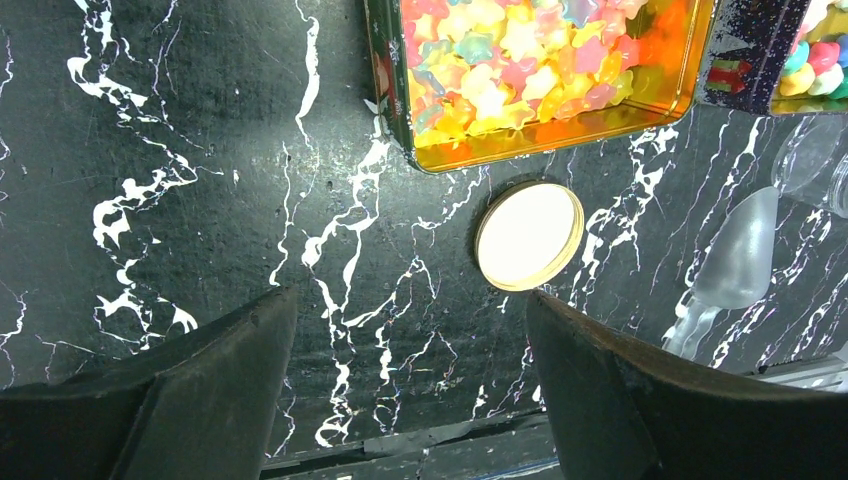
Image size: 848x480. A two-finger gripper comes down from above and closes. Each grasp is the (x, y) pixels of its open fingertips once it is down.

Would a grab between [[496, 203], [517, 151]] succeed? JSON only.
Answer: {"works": false, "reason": "finger_hits_object"}

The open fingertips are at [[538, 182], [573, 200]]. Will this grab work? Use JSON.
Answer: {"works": false, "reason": "too_narrow"}

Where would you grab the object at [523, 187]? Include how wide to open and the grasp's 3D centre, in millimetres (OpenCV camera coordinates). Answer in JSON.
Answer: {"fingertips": [[515, 175], [523, 212]], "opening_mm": 30, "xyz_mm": [71, -34, 296]}

